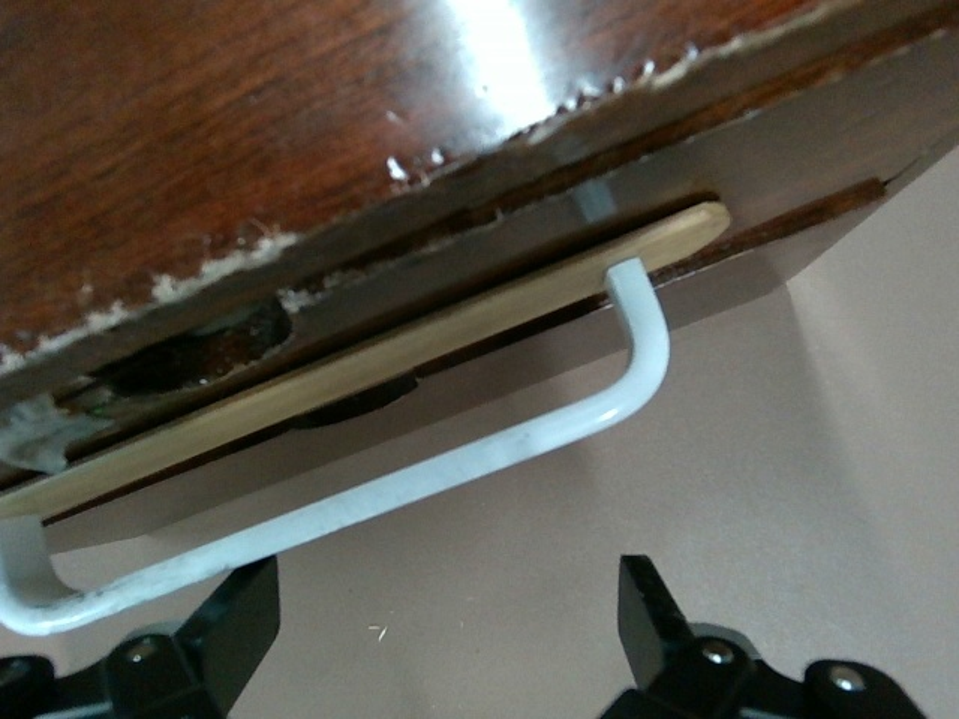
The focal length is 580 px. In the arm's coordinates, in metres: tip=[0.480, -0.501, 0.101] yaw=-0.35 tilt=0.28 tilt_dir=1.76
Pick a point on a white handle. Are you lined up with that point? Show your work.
White handle: at (38, 605)
Where the gripper would land: (498, 532)
Gap right in the image: about -0.079 m
Gap up in the image: about 0.006 m, after correcting for the viewing angle (in raw pixels, the point is below the landing spot)
Image right, in the arm's axes = (cos(yaw), sin(yaw)) = (cos(-0.35), sin(-0.35)) = (0.939, -0.343)
Image up, in the arm's axes = (-sin(yaw), cos(yaw)) = (0.343, 0.939)
Move = gap right * image right + gap up * image up = -0.079 * (0.939, -0.343) + 0.006 * (0.343, 0.939) = (-0.072, 0.033) m
Goal = tip + move = (0.480, -0.501) + (-0.072, 0.033) = (0.408, -0.468) m
Distance to move = sqrt((-0.072)^2 + 0.033^2) = 0.079 m
Lined up (within 0.02 m)? 0.079 >= 0.02, so no
